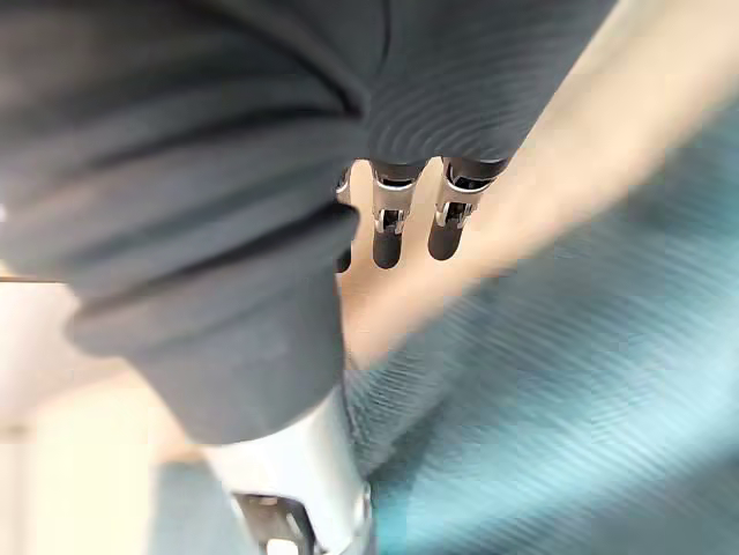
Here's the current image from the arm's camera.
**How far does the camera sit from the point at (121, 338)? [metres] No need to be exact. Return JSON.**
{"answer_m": 0.05}

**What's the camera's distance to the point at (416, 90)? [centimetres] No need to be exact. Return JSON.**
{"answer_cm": 6}

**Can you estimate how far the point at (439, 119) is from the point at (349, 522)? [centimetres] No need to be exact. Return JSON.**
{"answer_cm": 10}

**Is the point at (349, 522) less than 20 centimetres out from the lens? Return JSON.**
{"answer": true}

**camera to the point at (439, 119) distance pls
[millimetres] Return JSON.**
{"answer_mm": 74}

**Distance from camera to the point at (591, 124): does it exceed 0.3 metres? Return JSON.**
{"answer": false}

